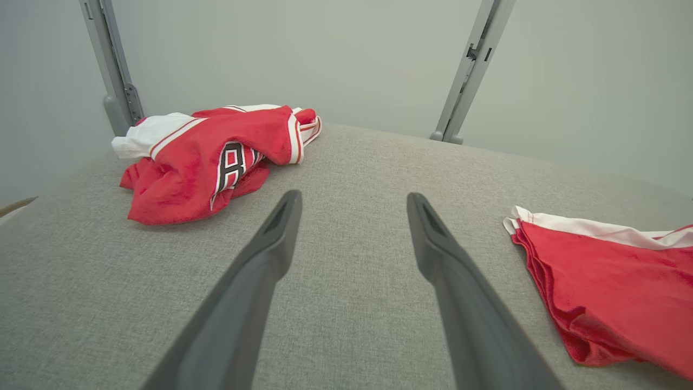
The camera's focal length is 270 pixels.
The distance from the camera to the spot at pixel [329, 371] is 171mm.
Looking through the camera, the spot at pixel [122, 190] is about 264mm away.
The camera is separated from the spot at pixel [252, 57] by 737mm.
